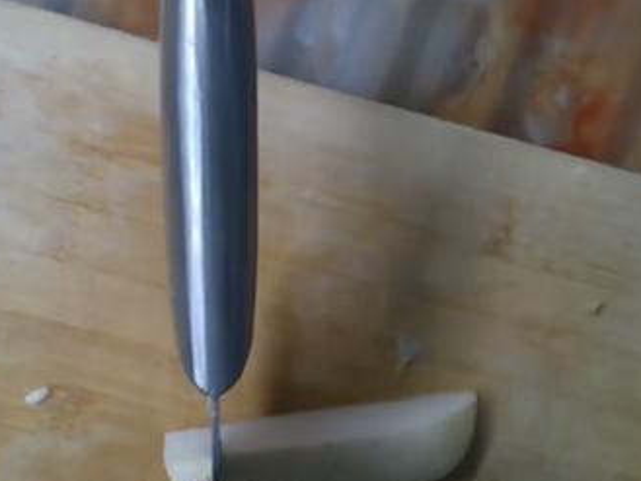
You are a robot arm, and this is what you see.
**how far away is point 427,73 from point 402,351
(A) 5 cm
(B) 2 cm
(C) 10 cm
(D) 3 cm**
C

**How far from the camera would you say point 341,335 is?
(A) 21 cm
(B) 29 cm
(C) 42 cm**
B

**depth of point 427,73
(A) 31 cm
(B) 16 cm
(C) 4 cm
(D) 8 cm**
A

**Camera distance of point 28,121?
(A) 28 cm
(B) 55 cm**
A

